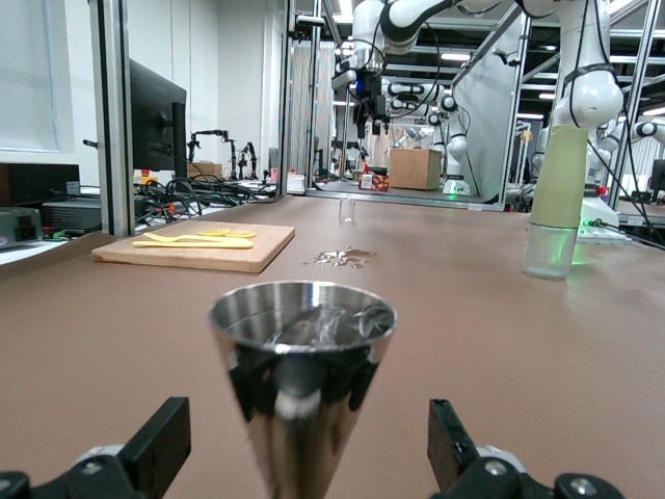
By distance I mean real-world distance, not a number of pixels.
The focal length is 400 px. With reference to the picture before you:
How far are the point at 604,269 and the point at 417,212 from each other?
0.868 metres

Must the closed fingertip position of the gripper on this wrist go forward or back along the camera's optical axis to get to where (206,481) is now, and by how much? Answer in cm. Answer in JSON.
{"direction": "forward", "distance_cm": 2.7}

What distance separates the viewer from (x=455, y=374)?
1.020 ft

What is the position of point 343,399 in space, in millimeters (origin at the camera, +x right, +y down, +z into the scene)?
(2, 43, 119)

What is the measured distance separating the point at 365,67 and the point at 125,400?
1.172m

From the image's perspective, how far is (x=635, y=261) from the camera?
81.7 cm

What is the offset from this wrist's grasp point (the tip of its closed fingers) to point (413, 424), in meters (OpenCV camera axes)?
(0.057, 0.043, 0.082)

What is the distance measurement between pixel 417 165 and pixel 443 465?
133.08 inches

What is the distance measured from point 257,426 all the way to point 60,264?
0.543 m

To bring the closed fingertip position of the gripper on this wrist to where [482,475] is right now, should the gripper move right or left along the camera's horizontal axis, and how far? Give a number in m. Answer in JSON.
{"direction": "right", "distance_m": 0.047}

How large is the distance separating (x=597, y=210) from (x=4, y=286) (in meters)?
1.221

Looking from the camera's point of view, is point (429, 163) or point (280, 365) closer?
point (280, 365)

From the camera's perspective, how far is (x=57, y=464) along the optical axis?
0.645 feet

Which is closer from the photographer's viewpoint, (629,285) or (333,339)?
(333,339)

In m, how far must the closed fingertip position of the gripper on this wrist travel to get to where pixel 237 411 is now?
0.105

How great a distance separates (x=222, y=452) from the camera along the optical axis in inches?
8.34

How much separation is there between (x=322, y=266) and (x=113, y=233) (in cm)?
37.4

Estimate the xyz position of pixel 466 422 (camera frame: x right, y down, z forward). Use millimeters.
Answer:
(81, 106, 251)

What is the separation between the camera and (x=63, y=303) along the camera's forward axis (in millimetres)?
405

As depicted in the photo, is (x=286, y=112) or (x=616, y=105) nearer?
(x=616, y=105)

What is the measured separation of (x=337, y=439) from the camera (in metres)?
0.128

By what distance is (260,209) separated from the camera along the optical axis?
51.62 inches

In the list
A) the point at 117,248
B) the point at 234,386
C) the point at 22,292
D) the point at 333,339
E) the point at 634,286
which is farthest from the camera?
the point at 634,286

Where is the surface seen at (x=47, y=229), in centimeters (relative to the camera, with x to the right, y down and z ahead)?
(-51.8, -4.4, 71.4)

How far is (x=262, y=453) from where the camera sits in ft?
0.426

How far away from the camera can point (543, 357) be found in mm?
353

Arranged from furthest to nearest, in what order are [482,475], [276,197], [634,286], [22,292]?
1. [276,197]
2. [634,286]
3. [22,292]
4. [482,475]
